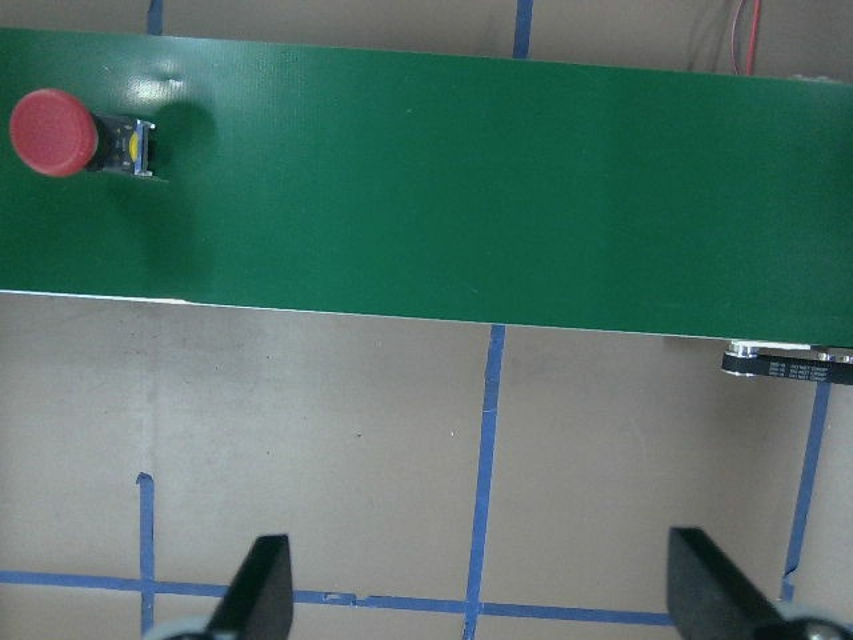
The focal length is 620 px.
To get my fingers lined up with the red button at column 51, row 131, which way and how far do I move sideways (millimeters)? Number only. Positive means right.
-187

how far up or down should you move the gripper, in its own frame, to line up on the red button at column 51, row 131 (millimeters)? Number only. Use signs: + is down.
-132

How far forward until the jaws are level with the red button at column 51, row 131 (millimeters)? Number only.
135

